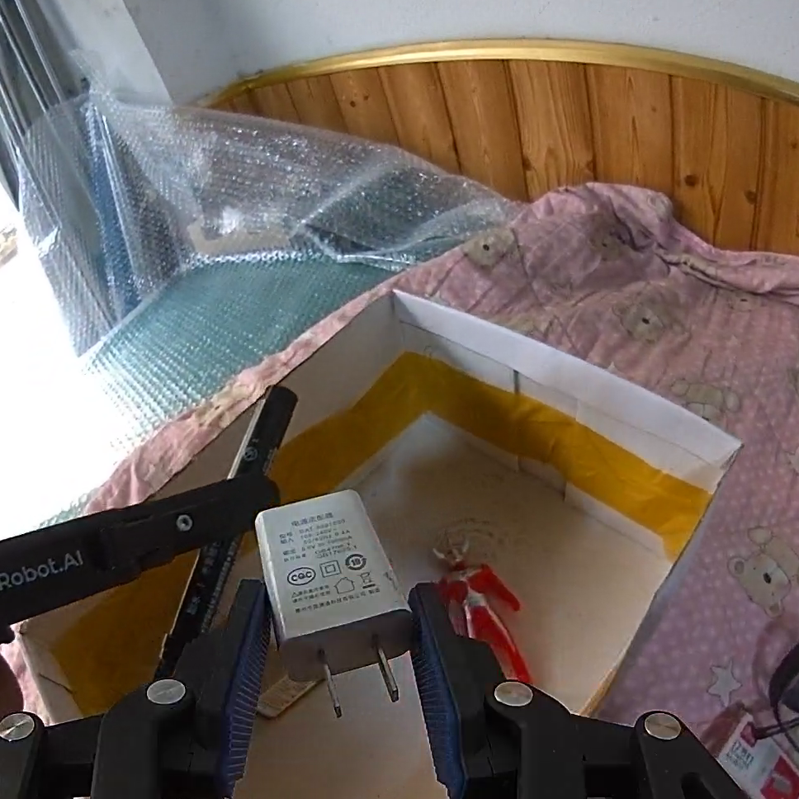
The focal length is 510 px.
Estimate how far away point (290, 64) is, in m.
0.58
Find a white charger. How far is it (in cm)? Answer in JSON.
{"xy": [342, 615], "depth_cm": 10.5}
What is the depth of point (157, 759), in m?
0.06
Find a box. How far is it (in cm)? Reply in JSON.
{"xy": [576, 480], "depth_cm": 29.0}
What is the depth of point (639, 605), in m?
0.25
